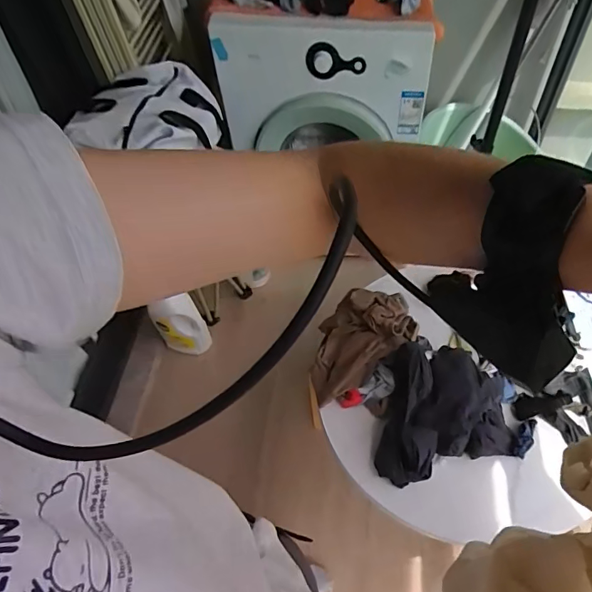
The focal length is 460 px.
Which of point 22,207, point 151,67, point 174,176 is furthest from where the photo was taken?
point 151,67

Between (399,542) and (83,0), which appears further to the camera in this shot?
(83,0)

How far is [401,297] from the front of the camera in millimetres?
1285

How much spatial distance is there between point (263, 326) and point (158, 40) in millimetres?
897

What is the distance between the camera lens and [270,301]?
1715mm

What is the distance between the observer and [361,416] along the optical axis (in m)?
1.082

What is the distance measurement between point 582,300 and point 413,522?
29.73 inches

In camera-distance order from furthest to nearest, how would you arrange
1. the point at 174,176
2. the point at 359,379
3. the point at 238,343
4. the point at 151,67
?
1. the point at 238,343
2. the point at 151,67
3. the point at 359,379
4. the point at 174,176

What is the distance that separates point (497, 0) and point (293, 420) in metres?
1.797

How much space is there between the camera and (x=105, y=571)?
0.569 feet

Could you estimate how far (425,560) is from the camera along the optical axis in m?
1.221

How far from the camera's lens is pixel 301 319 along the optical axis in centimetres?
14.2

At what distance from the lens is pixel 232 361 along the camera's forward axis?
1.729 m

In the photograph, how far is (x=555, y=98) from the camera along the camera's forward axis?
218.2 centimetres

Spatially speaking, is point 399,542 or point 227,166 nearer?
point 227,166

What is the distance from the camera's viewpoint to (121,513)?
0.662 feet

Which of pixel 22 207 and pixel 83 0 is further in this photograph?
pixel 83 0

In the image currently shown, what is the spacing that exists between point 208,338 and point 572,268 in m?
1.551

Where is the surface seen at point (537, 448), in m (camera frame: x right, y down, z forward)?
(0.563, 0.357, 0.966)

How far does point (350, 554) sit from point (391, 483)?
61.0 centimetres

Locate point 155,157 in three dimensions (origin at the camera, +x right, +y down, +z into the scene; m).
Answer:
(-0.064, -0.064, 0.237)

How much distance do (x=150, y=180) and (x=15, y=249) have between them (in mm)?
72

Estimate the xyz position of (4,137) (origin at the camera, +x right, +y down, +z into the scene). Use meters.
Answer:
(-0.104, -0.056, 0.192)
